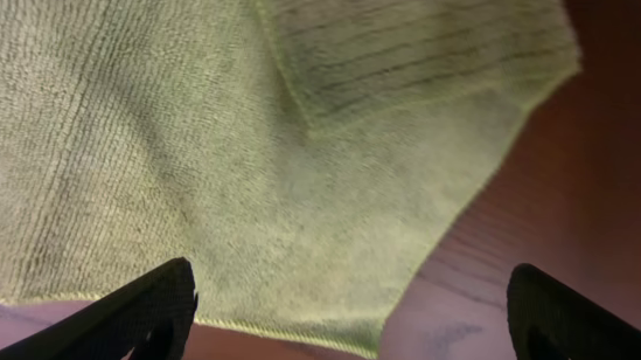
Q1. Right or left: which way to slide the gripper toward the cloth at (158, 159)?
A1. left

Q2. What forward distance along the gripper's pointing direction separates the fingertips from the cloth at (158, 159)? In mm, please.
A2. 52 millimeters

